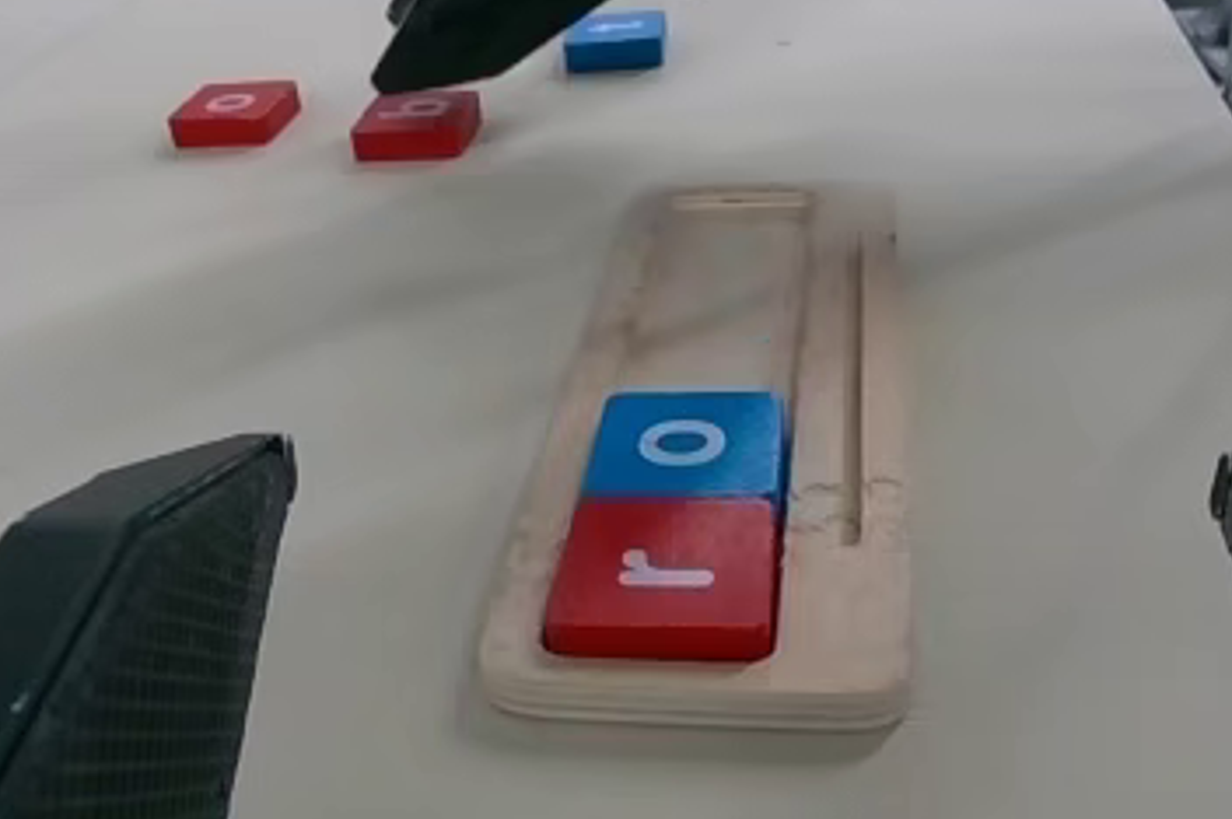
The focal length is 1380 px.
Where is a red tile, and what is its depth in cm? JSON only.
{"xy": [663, 575], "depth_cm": 18.8}
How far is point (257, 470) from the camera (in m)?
0.09
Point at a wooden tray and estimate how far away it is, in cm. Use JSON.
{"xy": [740, 285], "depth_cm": 26.8}
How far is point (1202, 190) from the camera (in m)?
0.30
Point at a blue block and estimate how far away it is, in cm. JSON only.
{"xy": [663, 442], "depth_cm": 21.4}
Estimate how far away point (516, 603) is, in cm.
19.1
